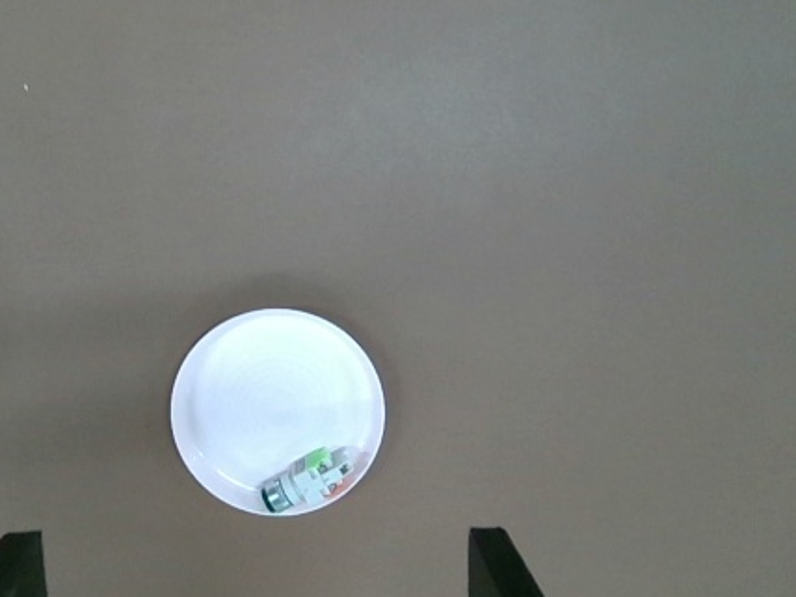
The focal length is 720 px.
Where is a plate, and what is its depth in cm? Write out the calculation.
Location: (276, 385)
Edge pixels: (172, 412), (384, 412)
Size in the image = 384 - 172 = 212 px
Real size: about 18.3 cm
Distance from the camera = focal length * real size / size in the image = 720 * 18.3 / 212 = 62.2 cm
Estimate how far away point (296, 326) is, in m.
0.619
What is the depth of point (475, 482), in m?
0.643
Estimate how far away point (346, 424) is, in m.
0.632
